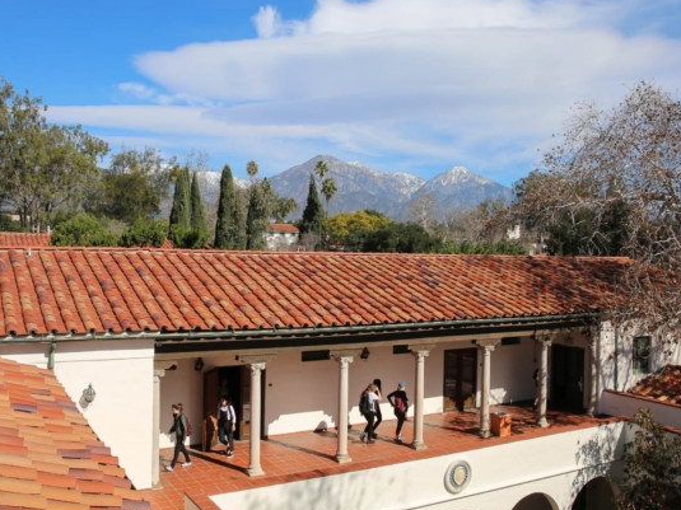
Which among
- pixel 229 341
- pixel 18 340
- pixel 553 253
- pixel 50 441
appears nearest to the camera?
pixel 50 441

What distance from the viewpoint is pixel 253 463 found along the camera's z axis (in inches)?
471

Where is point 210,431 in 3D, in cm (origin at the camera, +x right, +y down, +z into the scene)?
(-263, 359, 1331)

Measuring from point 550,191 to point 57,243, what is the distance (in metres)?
19.7

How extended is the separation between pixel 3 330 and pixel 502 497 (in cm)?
942

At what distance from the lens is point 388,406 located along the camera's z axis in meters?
16.1

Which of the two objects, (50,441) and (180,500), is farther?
(180,500)

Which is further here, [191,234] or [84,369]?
[191,234]

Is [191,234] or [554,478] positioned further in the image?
[191,234]

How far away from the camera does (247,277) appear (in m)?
13.2

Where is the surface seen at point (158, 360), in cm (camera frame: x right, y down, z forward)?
(-304, 177, 1098)

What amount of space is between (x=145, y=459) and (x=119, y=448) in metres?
0.49

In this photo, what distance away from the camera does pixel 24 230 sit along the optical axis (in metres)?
44.5

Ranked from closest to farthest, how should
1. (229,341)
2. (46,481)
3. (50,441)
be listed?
(46,481), (50,441), (229,341)

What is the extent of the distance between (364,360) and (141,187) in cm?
4533

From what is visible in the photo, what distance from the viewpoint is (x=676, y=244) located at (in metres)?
15.1

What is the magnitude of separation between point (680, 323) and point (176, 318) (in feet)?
36.0

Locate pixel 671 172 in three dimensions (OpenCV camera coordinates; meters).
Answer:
(8.46, -2.11, 16.08)

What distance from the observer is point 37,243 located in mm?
31236

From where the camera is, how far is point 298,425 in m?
14.8

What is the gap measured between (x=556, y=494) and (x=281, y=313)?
7.02 meters

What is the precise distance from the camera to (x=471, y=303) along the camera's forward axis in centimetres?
1403

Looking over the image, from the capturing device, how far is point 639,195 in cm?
1667
